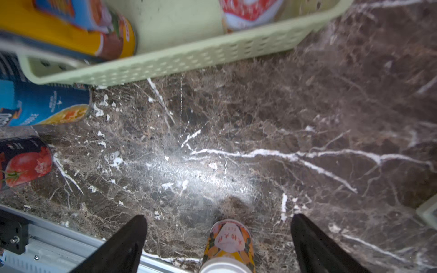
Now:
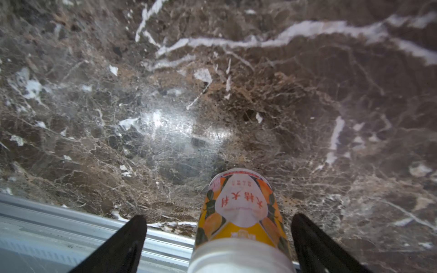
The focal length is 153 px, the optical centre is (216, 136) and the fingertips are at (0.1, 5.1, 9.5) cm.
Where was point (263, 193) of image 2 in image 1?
[243, 236]
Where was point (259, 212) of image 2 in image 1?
[239, 246]
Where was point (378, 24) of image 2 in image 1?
[293, 154]
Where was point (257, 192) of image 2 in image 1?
[239, 234]
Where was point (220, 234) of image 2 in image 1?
[216, 255]
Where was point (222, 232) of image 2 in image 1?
[218, 255]
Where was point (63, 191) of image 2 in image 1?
[107, 227]
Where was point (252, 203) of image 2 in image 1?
[235, 240]
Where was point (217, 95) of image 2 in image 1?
[220, 176]
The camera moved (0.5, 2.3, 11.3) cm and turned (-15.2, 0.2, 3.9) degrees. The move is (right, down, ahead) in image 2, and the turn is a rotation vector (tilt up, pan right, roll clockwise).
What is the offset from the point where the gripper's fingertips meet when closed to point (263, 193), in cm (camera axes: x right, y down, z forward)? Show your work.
Same point in image 1: (243, 236)
Lens distortion: small
Corrected for the turn = (243, 236) rotated by (15.2, -0.2, -3.9) degrees = (244, 184)
Disparity in x = 244 - 263 = -19 px
Pixels from centre = 244 - 216 = 28 px
Depth = (focal length · move right - pixels from centre · move ahead) / disparity = (153 · 0.5 - 28 · 11.3) / (-19) = (76.5 - 316.4) / (-19) = -239.9 / (-19) = 12.6 cm
Right of the camera ≈ 3.8 cm
Down from the camera ≈ 4.4 cm
Offset = (right, down, depth) - fingertips = (3.8, 4.4, 12.6) - (0.1, 5.1, 9.5) = (3.7, -0.7, 3.1) cm
If I closed now, would that point be between the fingertips? no
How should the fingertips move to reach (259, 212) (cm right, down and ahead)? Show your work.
Same point in image 1: (239, 246)
Lens distortion: small, but non-square pixels can throw off triangulation
Estimated depth ≈ 10.1 cm
Right of the camera ≈ 2.8 cm
Down from the camera ≈ 4.7 cm
Offset = (right, down, depth) - fingertips = (2.8, 4.7, 10.1) - (0.1, 5.1, 9.5) = (2.7, -0.4, 0.6) cm
If I closed now, would that point be between the fingertips? maybe
